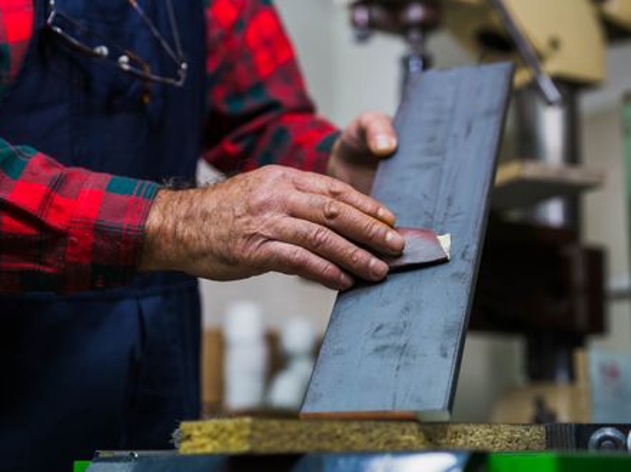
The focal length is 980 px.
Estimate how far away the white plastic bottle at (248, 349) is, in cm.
230.5
